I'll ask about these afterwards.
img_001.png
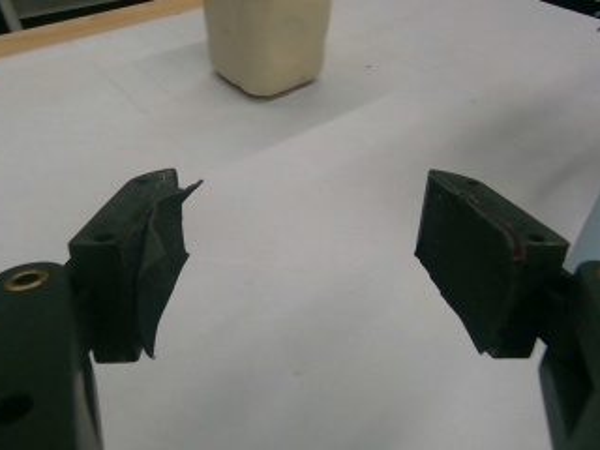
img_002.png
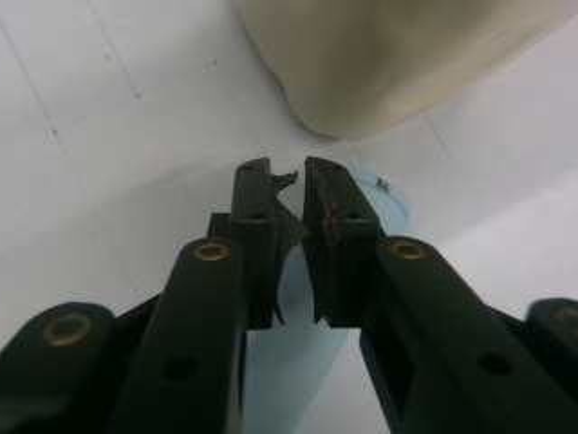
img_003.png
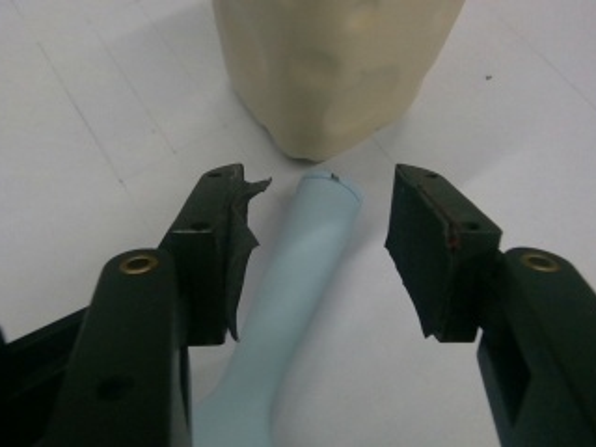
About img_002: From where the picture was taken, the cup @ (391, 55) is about 3.1 inches away.
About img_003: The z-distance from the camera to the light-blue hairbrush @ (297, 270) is 6.3 inches.
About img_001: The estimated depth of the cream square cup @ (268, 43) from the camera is 11.7 inches.
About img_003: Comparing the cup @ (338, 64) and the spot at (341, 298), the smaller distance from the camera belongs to the cup @ (338, 64).
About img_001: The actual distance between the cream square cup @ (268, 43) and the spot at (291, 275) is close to 7.0 inches.
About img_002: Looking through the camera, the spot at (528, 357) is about 2.2 inches away.
